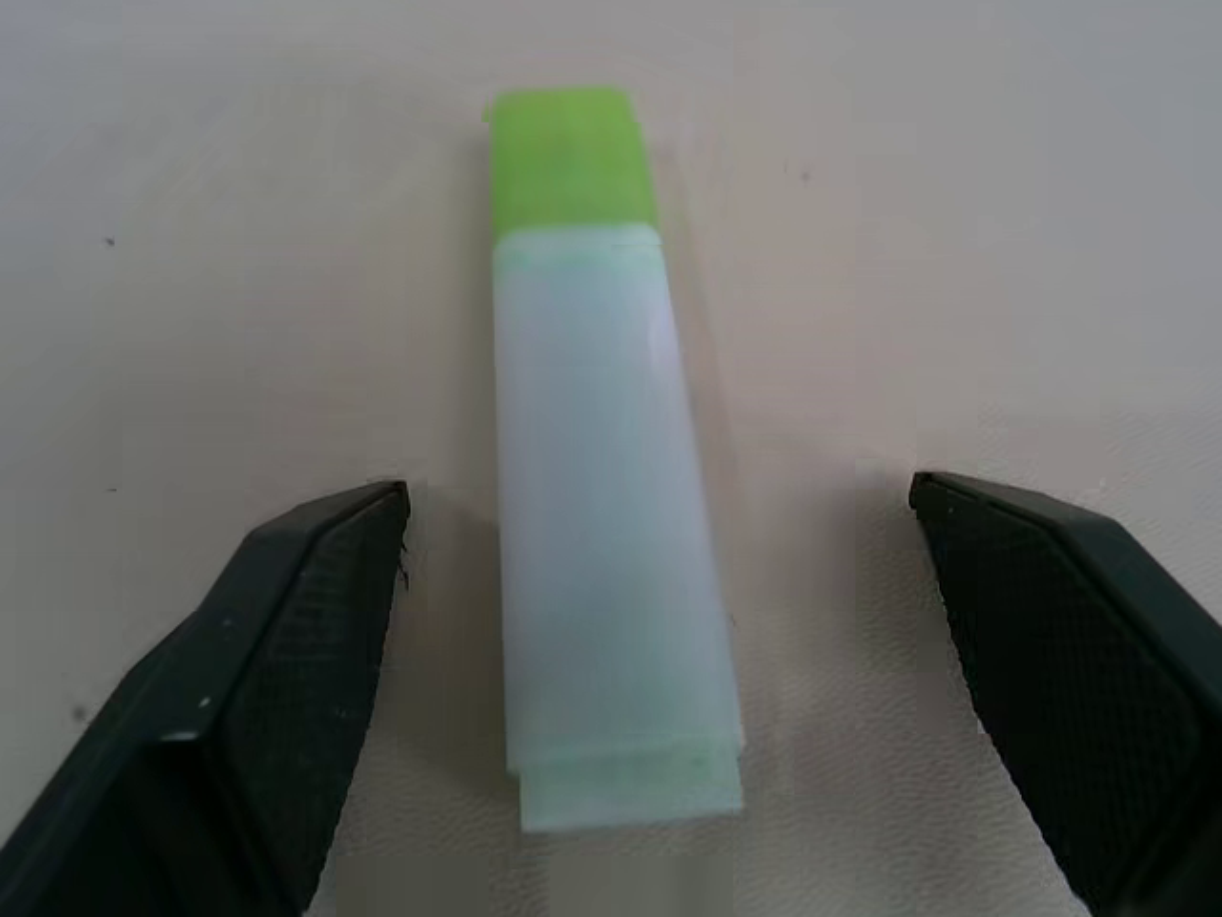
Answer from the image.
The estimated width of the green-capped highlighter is 1.0 inches.
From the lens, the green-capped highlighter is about 3.2 inches away.
